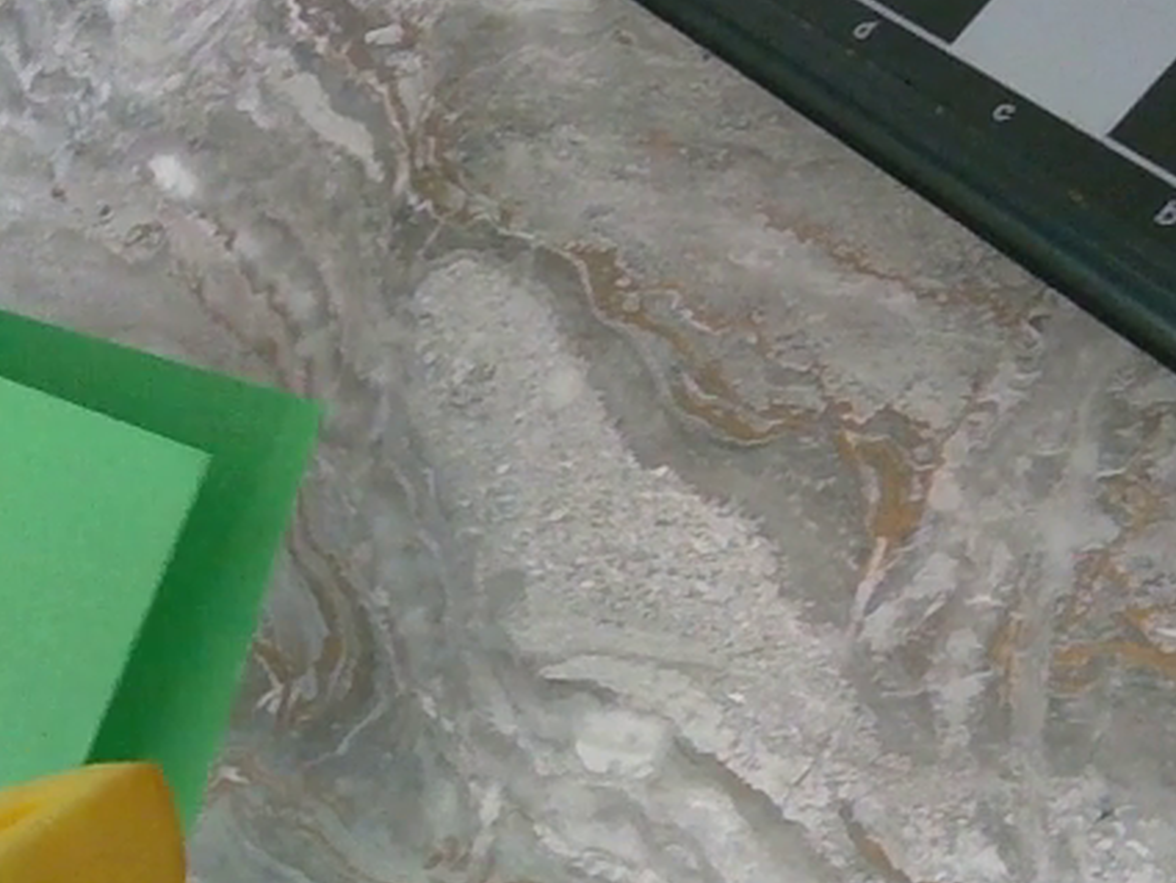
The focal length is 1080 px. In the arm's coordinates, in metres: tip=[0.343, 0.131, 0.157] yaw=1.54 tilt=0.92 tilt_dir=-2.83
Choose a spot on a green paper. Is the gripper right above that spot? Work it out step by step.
Green paper: at (170, 709)
Going straight down, the gripper lands at: (1004, 833)
Gap right in the picture ≈ -0.135 m
Gap up in the picture ≈ 0.023 m
Picture right, in the arm's axes = (cos(yaw), sin(yaw)) = (cos(1.54), sin(1.54)) = (0.031, 1.000)
Picture up, in the arm's axes = (-sin(yaw), cos(yaw)) = (-1.000, 0.031)
Move = gap right × picture right + gap up × picture up = -0.135 × (0.031, 1.000) + 0.023 × (-1.000, 0.031) = (-0.027, -0.134) m
Goal = tip + move = (0.343, 0.131) + (-0.027, -0.134) = (0.316, -0.003) m
Distance to move = √((-0.027)² + (-0.134)²) = 0.137 m
Lined up (within 0.02 m)? 0.137 ≥ 0.02, so no
